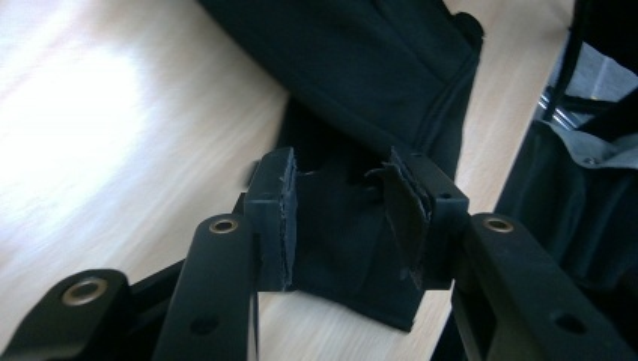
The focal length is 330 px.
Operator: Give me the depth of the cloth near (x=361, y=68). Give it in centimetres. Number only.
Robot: 17
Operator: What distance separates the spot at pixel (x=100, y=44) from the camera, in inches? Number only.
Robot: 6
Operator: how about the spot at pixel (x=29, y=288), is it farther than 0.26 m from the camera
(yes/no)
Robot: no
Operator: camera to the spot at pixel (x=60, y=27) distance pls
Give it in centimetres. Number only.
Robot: 14
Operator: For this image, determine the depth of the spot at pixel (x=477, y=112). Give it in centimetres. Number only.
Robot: 20
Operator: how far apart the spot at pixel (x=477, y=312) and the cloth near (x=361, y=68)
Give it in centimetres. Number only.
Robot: 13
